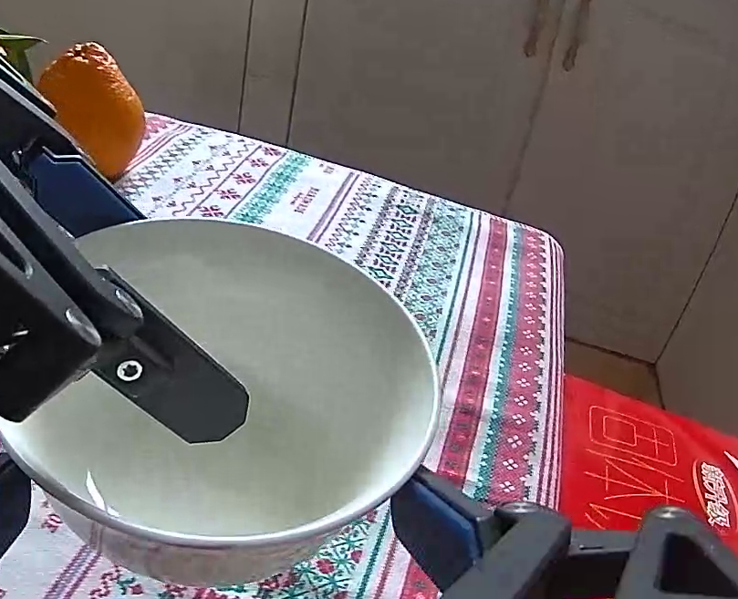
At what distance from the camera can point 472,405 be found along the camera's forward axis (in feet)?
1.09

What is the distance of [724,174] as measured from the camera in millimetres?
992

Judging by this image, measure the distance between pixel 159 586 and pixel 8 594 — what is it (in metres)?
0.05

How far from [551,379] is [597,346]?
0.91 m

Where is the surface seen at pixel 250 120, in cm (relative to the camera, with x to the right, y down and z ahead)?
(-19.1, -30.0, 109.9)

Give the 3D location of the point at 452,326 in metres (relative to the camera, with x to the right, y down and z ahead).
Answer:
(0.048, 0.015, 0.384)

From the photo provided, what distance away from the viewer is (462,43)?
973 millimetres

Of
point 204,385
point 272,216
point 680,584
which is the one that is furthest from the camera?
point 272,216

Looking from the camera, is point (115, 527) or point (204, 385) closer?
point (115, 527)

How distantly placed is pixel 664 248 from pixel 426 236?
777mm

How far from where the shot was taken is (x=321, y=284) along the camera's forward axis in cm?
18.5

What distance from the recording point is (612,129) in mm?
998

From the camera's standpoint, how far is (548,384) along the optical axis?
1.183 ft

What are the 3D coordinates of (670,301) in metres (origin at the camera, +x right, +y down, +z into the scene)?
(0.546, 0.001, 1.133)

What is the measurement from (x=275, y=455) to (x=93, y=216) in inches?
3.28

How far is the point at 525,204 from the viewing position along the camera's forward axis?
109.6 cm

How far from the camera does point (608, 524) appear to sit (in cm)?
30.1

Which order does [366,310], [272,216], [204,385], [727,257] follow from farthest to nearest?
[727,257]
[272,216]
[366,310]
[204,385]

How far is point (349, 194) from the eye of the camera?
0.49m

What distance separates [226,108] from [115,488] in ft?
3.36

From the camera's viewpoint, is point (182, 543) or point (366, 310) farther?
point (366, 310)

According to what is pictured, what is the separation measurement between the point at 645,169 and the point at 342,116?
1.642ft

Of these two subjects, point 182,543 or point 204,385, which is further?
point 204,385
